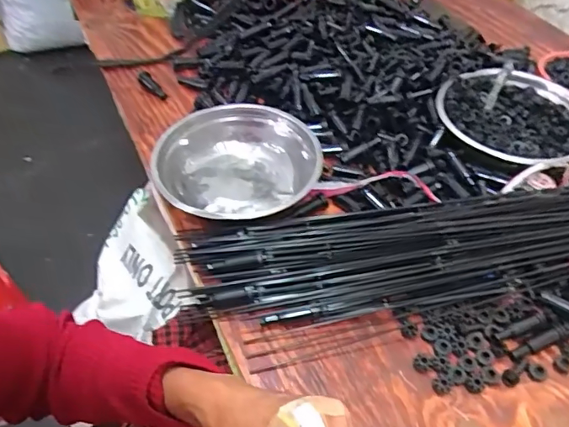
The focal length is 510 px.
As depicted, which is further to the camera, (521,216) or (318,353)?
(521,216)

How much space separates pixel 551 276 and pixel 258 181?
0.406 meters

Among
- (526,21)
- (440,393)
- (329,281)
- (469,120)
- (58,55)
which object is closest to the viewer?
(440,393)

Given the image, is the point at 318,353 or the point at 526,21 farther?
the point at 526,21

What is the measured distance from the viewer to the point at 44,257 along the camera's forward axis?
1.725m

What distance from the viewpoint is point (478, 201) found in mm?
664

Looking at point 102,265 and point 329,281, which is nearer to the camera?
point 329,281

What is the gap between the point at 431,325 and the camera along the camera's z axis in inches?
22.93

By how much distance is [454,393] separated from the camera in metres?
0.538

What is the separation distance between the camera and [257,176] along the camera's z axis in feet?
2.515

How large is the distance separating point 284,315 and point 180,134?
13.09 inches

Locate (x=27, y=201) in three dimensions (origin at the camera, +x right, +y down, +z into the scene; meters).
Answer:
(-0.857, -0.041, 1.707)

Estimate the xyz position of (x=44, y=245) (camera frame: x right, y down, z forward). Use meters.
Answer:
(-0.804, 0.106, 1.714)

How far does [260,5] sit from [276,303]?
72.5 centimetres

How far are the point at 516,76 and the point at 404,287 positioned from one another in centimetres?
47.2

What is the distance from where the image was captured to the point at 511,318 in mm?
596

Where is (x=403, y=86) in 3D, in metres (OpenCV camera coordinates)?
(0.197, -0.210, 0.846)

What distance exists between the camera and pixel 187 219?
0.693 metres

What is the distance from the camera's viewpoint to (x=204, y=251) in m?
0.624

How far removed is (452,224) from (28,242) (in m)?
1.524

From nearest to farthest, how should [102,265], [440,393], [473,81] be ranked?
[440,393]
[473,81]
[102,265]

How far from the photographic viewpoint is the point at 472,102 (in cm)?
81.0

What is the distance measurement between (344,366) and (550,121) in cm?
56.2
